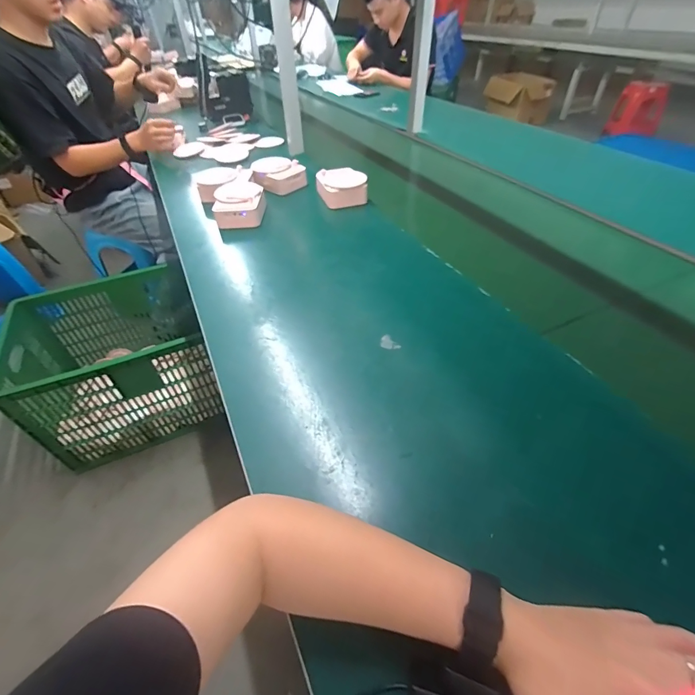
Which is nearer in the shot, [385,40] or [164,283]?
[164,283]

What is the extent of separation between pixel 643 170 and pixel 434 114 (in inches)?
35.65

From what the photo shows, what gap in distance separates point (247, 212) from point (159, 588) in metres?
0.72

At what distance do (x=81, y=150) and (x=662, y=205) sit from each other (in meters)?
1.81

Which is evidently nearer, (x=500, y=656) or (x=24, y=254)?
(x=500, y=656)

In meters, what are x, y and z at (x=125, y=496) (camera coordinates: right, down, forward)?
(-0.735, 0.492, 1.210)

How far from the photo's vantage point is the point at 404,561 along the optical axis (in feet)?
0.98

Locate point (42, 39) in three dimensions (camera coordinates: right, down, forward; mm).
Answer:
(-897, -906, 1077)

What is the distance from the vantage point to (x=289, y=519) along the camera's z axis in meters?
0.32

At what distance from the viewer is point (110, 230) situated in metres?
1.42

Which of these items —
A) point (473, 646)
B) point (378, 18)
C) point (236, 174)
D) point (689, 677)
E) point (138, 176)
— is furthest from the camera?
point (378, 18)

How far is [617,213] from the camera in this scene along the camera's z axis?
1.26 meters

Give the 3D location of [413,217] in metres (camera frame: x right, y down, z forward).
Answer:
(0.260, -0.514, 1.447)

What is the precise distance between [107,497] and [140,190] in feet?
3.75

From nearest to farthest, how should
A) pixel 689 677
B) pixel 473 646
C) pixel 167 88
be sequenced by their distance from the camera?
pixel 689 677, pixel 473 646, pixel 167 88

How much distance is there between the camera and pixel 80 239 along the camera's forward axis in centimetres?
158.2

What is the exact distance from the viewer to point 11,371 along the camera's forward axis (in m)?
1.07

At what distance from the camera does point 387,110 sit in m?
1.53

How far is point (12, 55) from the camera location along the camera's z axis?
1.03m

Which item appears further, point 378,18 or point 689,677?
point 378,18

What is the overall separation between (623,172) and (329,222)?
1.08 metres

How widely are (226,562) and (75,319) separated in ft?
4.72

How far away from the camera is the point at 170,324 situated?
1535 mm
